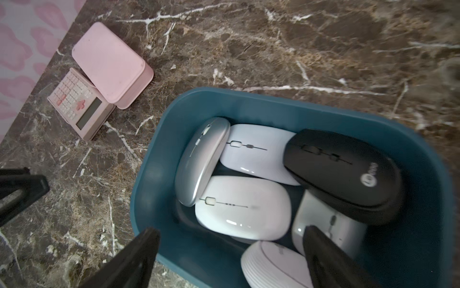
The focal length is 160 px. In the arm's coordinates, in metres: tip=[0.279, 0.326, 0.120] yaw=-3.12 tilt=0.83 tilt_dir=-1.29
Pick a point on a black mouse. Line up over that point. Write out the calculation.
Black mouse: pixel (343, 172)
Where the gripper would land: (248, 223)
Offset right in the image ≈ 0.085 m
Offset up in the image ≈ 0.041 m
Image right, in the arm's axes = (cos(yaw), sin(yaw)) = (cos(-3.12), sin(-3.12)) = (-1.000, -0.022)
Image up, in the arm's axes = (-sin(yaw), cos(yaw)) = (0.022, -1.000)
Move = offset right × image right + offset up × image up = 0.085 × (-1.000, -0.022) + 0.041 × (0.022, -1.000) = (-0.084, -0.043) m
Target = tip + move = (0.279, 0.326) + (-0.084, -0.043) = (0.195, 0.283) m
Distance to move = √((-0.084)² + (-0.043)²) = 0.094 m
Already lined up (within 0.02 m)? 0.094 ≥ 0.02, so no
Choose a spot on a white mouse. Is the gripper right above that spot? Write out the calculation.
White mouse: pixel (244, 207)
Where the gripper would land: (248, 223)
Offset right in the image ≈ -0.004 m
Offset up in the image ≈ 0.014 m
Image right, in the arm's axes = (cos(yaw), sin(yaw)) = (cos(-3.12), sin(-3.12)) = (-1.000, -0.022)
Image up, in the arm's axes = (-sin(yaw), cos(yaw)) = (0.022, -1.000)
Move = offset right × image right + offset up × image up = -0.004 × (-1.000, -0.022) + 0.014 × (0.022, -1.000) = (0.004, -0.014) m
Target = tip + move = (0.279, 0.326) + (0.004, -0.014) = (0.283, 0.312) m
Distance to move = √(0.004² + (-0.014)²) = 0.015 m
Lined up (within 0.02 m)? 0.015 < 0.02, so yes
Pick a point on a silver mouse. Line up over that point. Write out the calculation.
Silver mouse: pixel (201, 159)
Where the gripper would land: (248, 223)
Offset right in the image ≈ -0.053 m
Offset up in the image ≈ 0.062 m
Image right, in the arm's axes = (cos(yaw), sin(yaw)) = (cos(-3.12), sin(-3.12)) = (-1.000, -0.022)
Image up, in the arm's axes = (-sin(yaw), cos(yaw)) = (0.022, -1.000)
Move = offset right × image right + offset up × image up = -0.053 × (-1.000, -0.022) + 0.062 × (0.022, -1.000) = (0.054, -0.061) m
Target = tip + move = (0.279, 0.326) + (0.054, -0.061) = (0.333, 0.265) m
Distance to move = √(0.054² + (-0.061)²) = 0.081 m
Already lined up (within 0.02 m)? 0.081 ≥ 0.02, so no
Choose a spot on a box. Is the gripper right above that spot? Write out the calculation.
Box: pixel (248, 102)
Where the gripper would land: (248, 223)
Offset right in the image ≈ 0.007 m
Offset up in the image ≈ 0.114 m
Image right, in the arm's axes = (cos(yaw), sin(yaw)) = (cos(-3.12), sin(-3.12)) = (-1.000, -0.022)
Image up, in the arm's axes = (-sin(yaw), cos(yaw)) = (0.022, -1.000)
Move = offset right × image right + offset up × image up = 0.007 × (-1.000, -0.022) + 0.114 × (0.022, -1.000) = (-0.004, -0.114) m
Target = tip + move = (0.279, 0.326) + (-0.004, -0.114) = (0.275, 0.212) m
Distance to move = √((-0.004)² + (-0.114)²) = 0.114 m
Lined up (within 0.02 m)? 0.114 ≥ 0.02, so no
